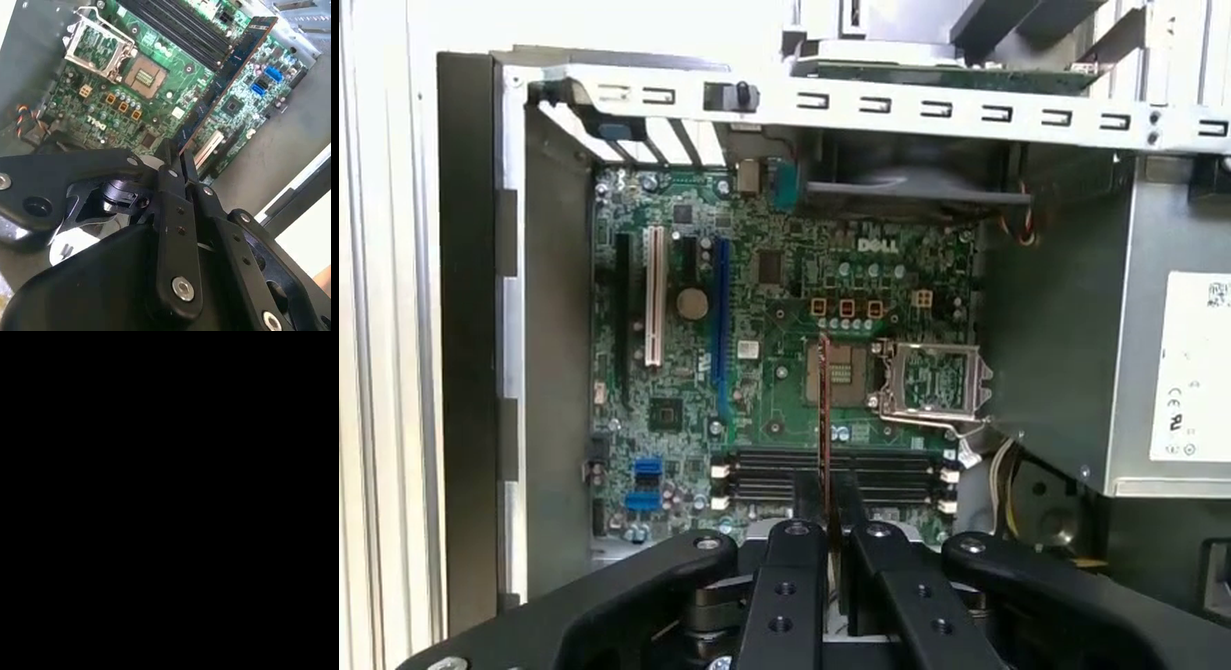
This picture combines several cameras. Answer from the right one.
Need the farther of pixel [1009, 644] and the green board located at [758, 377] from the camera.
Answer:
That would be the green board located at [758, 377].
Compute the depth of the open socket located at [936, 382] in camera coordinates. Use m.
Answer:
Close to 0.368 m.
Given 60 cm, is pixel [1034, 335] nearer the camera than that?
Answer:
Yes.
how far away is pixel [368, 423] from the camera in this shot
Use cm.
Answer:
Somewhere near 36.2 cm.
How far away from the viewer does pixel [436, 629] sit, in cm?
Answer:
Approximately 37.3 cm.
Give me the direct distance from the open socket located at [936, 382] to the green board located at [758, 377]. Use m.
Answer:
I'd say 0.119 m.
